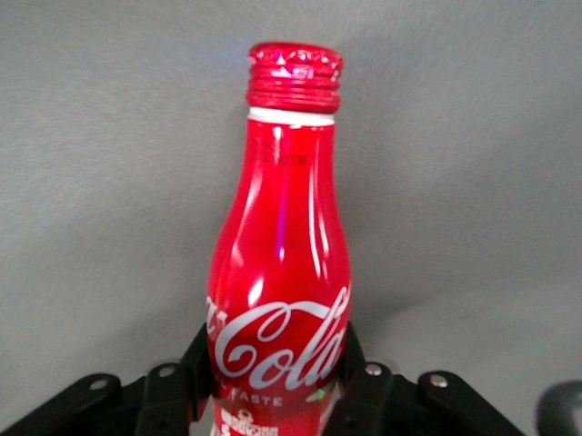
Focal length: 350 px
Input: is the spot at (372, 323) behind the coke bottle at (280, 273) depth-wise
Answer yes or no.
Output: yes
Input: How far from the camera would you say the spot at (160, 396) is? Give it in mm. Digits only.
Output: 91
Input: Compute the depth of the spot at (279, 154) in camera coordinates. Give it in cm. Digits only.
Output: 9.8
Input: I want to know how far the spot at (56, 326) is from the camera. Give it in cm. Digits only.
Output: 16.6
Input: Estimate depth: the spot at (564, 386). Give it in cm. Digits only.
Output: 18.9
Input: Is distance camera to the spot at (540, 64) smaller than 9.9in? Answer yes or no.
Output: yes
